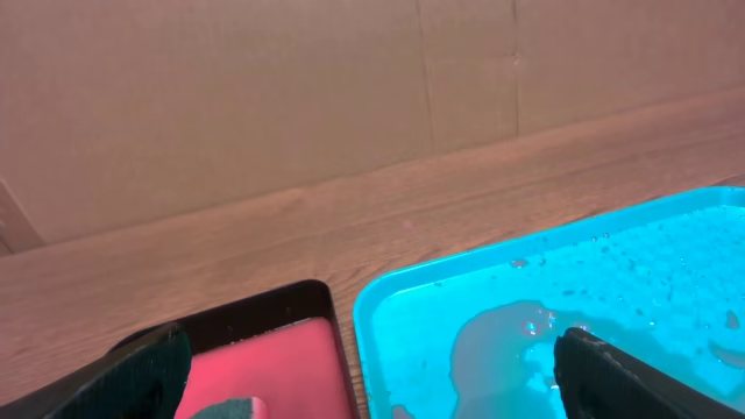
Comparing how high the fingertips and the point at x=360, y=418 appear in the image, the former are higher.
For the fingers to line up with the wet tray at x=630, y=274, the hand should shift 219 mm to the right.
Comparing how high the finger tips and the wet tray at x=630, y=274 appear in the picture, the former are lower.
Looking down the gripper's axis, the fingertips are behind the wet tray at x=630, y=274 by 194 mm.
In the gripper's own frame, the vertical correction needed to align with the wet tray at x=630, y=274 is 117 mm down.
